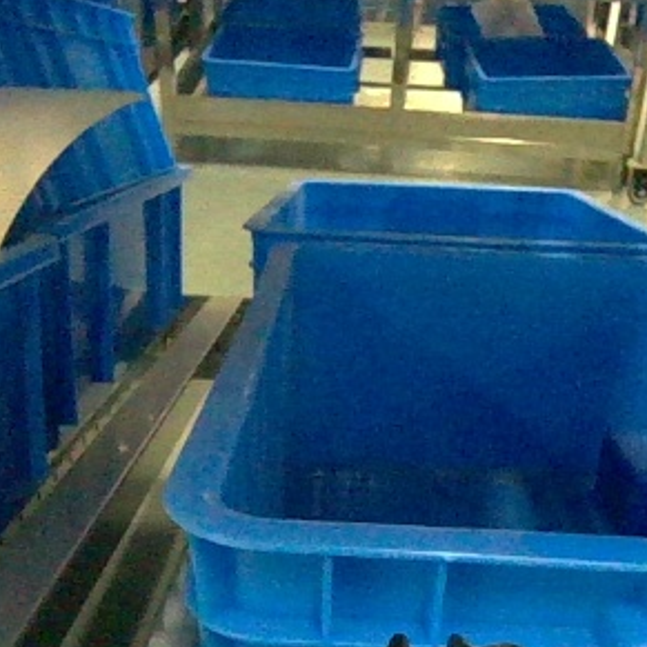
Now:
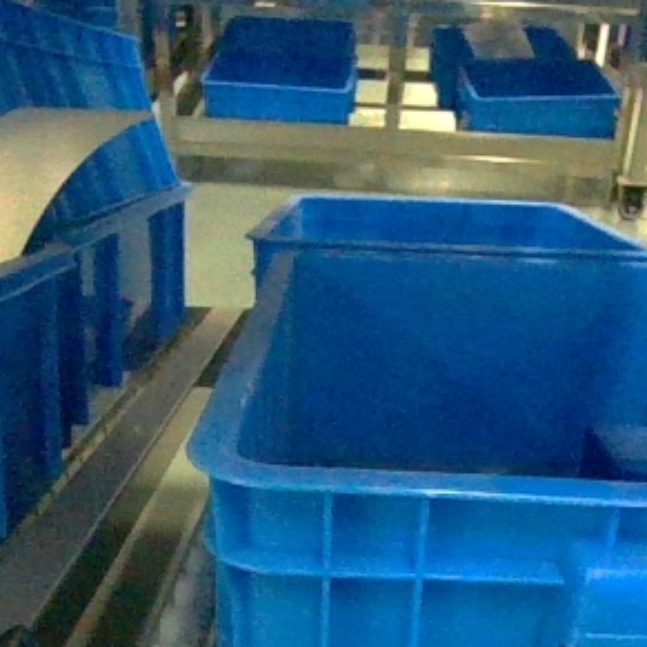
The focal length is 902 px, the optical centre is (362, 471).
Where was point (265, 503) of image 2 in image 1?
[255, 565]
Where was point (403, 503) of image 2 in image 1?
[415, 567]
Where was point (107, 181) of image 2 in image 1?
[98, 165]
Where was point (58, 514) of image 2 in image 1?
[45, 520]
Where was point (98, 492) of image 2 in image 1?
[90, 495]
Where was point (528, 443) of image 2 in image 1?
[540, 448]
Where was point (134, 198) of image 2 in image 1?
[127, 184]
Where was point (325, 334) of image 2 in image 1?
[327, 332]
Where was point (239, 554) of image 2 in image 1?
[223, 618]
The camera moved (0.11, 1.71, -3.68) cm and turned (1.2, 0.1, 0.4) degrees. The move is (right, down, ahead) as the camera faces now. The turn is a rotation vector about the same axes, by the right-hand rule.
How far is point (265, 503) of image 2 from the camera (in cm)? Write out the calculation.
Match in image 1: (255, 565)
Lens distortion: small
Without the rotation = (255, 565) rotated by (-1.2, -0.1, -0.4) degrees = (254, 585)
Shift in y = 585 - 503 = 82 px
Pixels from centre = 585 - 471 = 114 px
Depth = (focal length * move down - pixels from centre * move ahead) / shift = (902 * 1.71 - 114 * (-3.68)) / 82 = (1542.42 - (-419.52)) / 82 = 1961.94 / 82 = 23.9 cm
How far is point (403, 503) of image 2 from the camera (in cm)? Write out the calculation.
Match in image 1: (415, 567)
Lens distortion: small
Without the rotation = (415, 567) rotated by (-1.2, -0.1, -0.4) degrees = (414, 586)
Shift in y = 586 - 503 = 83 px
Pixels from centre = 586 - 471 = 115 px
Depth = (focal length * move down - pixels from centre * move ahead) / shift = (902 * 1.71 - 115 * (-3.68)) / 83 = (1542.42 - (-423.2)) / 83 = 1965.62 / 83 = 23.7 cm
